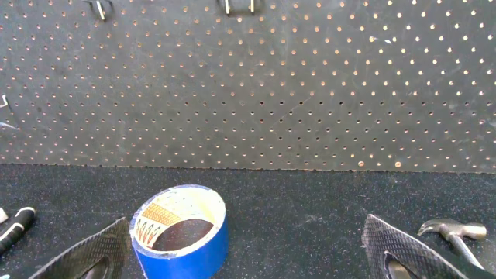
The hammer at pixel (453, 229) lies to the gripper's right.
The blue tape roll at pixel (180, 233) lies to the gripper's left.
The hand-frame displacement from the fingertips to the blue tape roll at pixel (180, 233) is 3.1 inches left, 6.1 inches down and 5.1 inches forward.
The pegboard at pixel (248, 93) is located 10.1 inches from the end effector's fingertips.
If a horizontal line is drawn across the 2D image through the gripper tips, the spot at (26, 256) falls below it.
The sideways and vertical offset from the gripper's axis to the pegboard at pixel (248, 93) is 0.1 inches left and 1.1 inches down.
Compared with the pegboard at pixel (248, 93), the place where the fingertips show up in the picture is lower.
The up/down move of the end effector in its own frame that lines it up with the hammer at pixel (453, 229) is 5.1 inches down.
